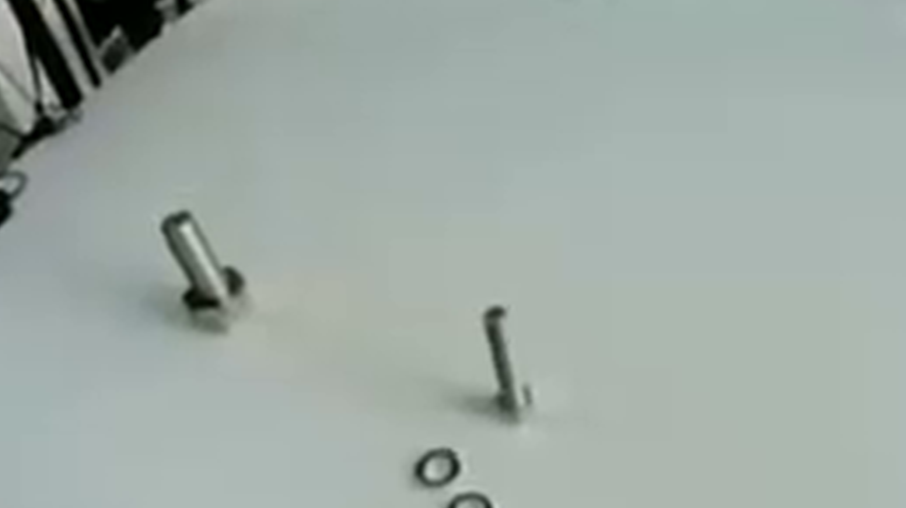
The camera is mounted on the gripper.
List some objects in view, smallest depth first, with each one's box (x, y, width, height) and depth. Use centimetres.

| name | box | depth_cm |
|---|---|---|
| metal ring | [413, 448, 49, 42] | 30.4 |
| metal bolt | [161, 210, 84, 119] | 39.2 |

